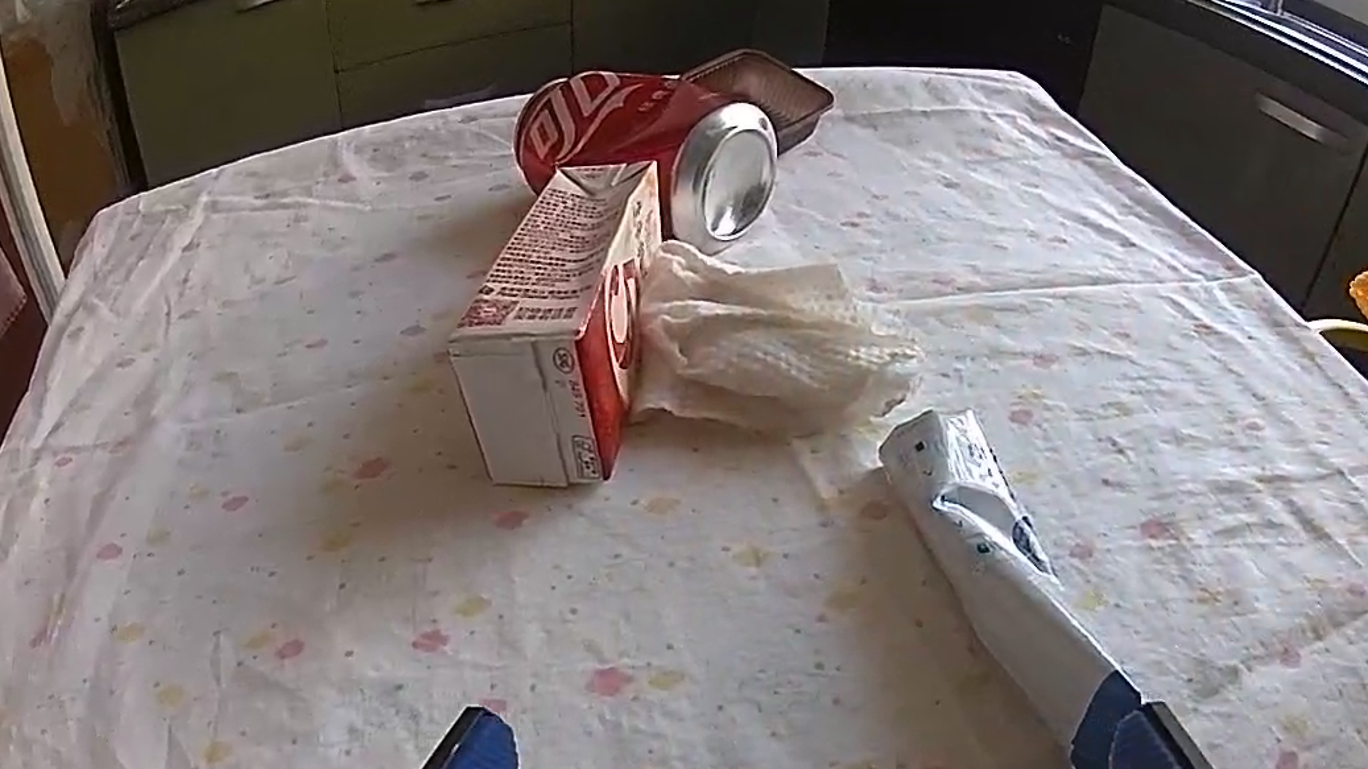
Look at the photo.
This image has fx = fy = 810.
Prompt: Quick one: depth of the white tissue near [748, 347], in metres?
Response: 0.242 metres

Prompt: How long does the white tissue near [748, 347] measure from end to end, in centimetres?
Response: 8.7 centimetres

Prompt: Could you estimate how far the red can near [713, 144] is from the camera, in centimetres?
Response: 28.3 centimetres

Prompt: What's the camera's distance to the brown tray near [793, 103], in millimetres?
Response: 402 millimetres

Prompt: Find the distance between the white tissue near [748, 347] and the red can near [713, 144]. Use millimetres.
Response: 99 millimetres

